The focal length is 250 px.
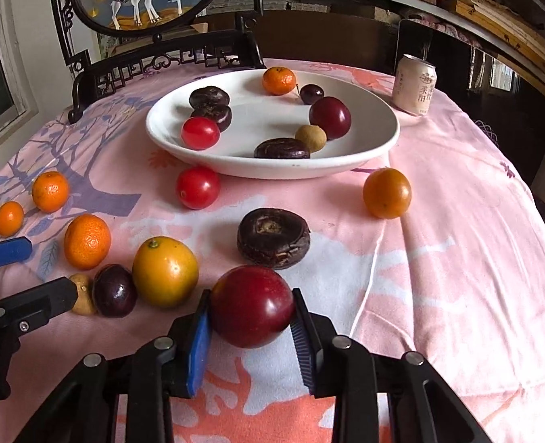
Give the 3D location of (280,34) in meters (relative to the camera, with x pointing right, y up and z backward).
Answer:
(0.054, 0.834, -0.876)

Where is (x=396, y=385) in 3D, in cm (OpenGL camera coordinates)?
(4.3, -5.4, -6.2)

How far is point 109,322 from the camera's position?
0.11 meters

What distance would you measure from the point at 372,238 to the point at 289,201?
63mm

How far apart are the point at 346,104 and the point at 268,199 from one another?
0.19m

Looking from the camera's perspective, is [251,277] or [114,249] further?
[114,249]

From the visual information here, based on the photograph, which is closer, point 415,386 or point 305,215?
point 415,386

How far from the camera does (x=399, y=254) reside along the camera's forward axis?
0.486 ft

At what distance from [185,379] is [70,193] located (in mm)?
230

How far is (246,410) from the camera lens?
0.09 metres

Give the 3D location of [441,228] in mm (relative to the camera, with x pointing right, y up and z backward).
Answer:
(133, -4, -162)

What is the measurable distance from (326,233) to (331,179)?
55 mm

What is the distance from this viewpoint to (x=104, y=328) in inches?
4.34

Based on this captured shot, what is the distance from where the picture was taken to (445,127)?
298mm

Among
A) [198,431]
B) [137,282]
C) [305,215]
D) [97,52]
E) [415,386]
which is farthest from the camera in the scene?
[97,52]

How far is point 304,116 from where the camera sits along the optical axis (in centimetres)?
26.4

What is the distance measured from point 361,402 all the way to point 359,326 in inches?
2.84

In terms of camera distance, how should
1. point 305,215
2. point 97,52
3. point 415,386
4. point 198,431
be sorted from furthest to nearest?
point 97,52, point 305,215, point 198,431, point 415,386

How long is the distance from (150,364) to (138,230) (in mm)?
119

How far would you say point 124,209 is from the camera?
0.562 feet

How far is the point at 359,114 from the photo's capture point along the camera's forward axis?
25.7cm

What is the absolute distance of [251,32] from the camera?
368 millimetres

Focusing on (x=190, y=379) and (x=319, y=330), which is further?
(x=319, y=330)
